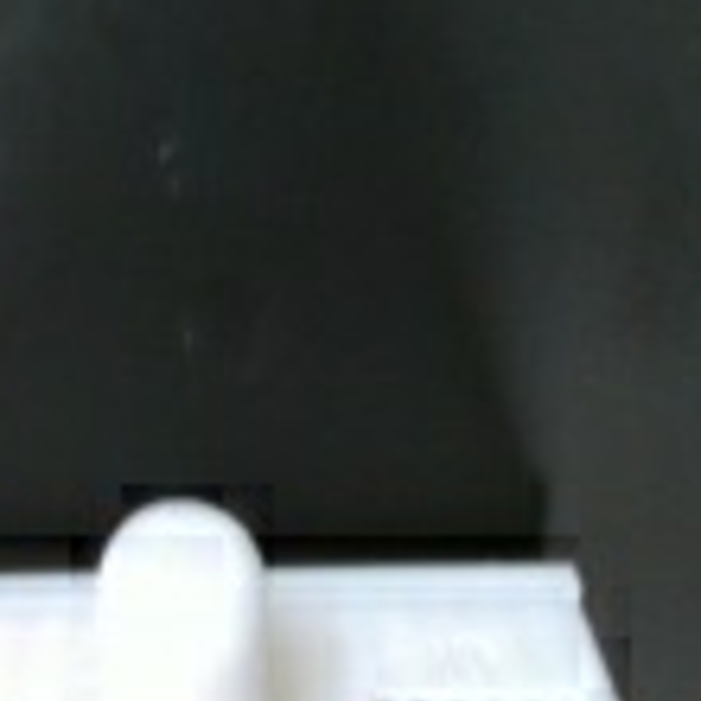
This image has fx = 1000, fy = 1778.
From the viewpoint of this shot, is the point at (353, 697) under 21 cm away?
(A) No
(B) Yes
(B)
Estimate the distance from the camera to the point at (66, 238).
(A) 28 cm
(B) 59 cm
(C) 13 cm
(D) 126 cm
(C)
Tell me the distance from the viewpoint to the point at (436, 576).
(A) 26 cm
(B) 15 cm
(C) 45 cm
(B)
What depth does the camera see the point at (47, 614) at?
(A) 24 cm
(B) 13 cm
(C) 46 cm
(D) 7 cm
(B)
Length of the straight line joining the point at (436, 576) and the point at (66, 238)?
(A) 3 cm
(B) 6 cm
(B)
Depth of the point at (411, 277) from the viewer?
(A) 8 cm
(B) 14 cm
(B)
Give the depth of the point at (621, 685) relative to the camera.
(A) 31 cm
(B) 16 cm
(B)
